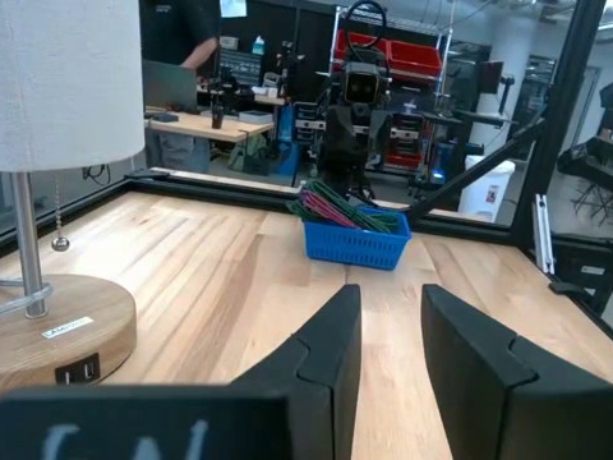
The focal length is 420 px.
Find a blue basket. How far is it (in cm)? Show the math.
Location: (342, 244)
Endpoints: (304, 228), (407, 243)
Span in pixels = √((407 − 304)² + (243 − 228)²) = 104 px
Real span ≈ 14.2 cm
Distance from the camera = focal length × real span / span in pixels = 420 × 14.2 / 104 = 57.3 cm
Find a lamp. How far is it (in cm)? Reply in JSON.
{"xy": [44, 95], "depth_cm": 22.2}
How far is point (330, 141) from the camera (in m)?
0.579
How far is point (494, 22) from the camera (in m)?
4.059
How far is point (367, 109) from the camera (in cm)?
57.7
